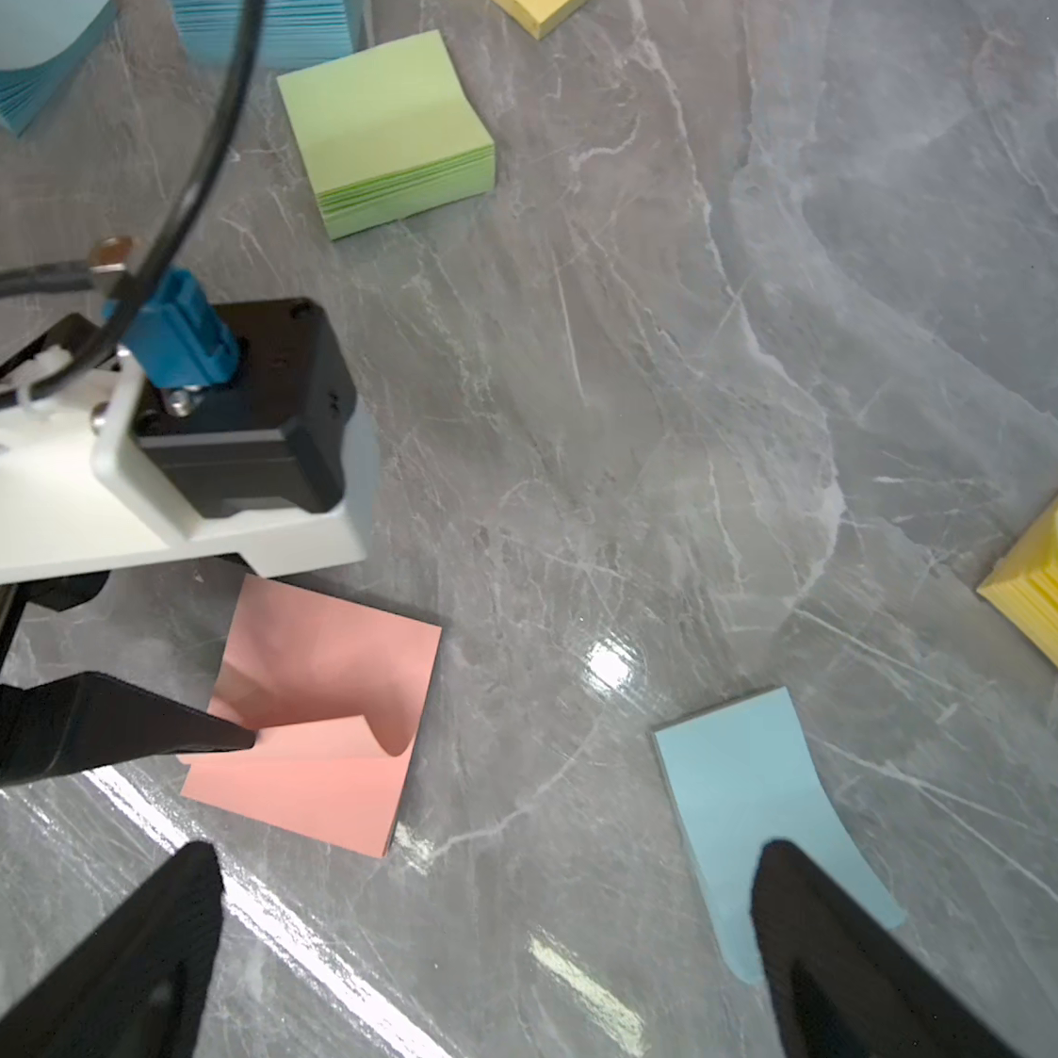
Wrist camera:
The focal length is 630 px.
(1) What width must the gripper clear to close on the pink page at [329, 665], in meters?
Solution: I'd say 0.077 meters.
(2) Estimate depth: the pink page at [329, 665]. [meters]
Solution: I'd say 0.237 meters.
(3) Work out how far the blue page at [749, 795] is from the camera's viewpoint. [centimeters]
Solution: About 22.6 centimeters from the camera.
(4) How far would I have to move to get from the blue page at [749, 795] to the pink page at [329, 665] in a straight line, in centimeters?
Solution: Best guess: 15.8 centimeters.
